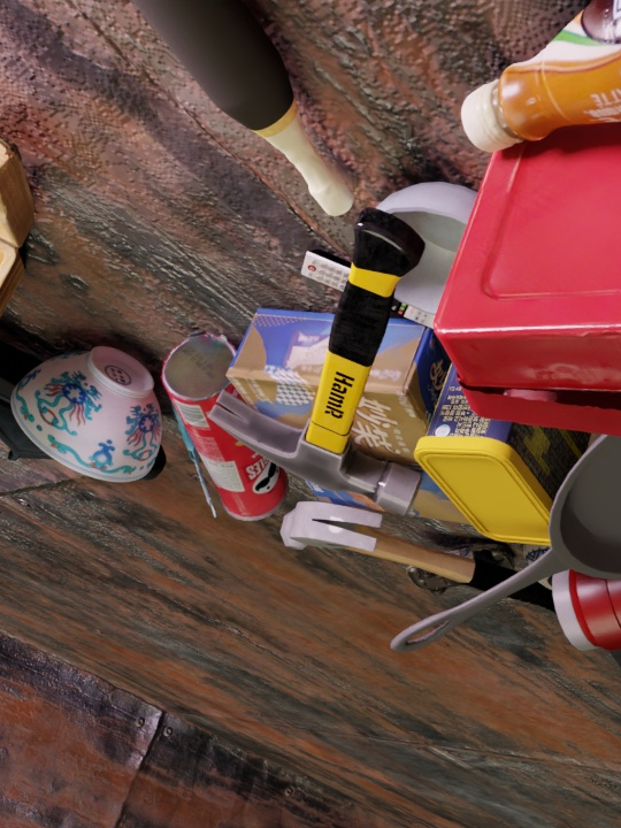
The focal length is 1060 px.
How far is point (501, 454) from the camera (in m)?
0.730
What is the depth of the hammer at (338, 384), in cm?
70.5
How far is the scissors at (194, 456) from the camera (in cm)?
101.0
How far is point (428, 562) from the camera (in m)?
0.995
